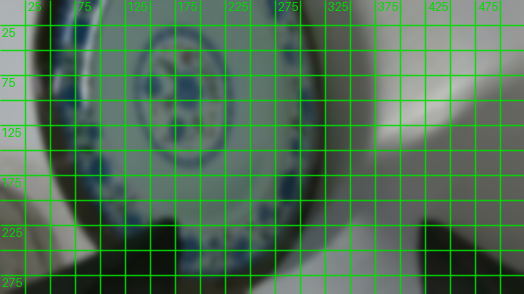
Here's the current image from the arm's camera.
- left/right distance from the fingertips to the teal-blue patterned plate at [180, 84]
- In the left-right direction, the teal-blue patterned plate at [180, 84] is displaced from the claw by 4.6 centimeters to the left.
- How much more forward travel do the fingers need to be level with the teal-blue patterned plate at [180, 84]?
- Along the gripper's pointing direction, the teal-blue patterned plate at [180, 84] lies ahead of the fingertips by 6.4 centimeters.
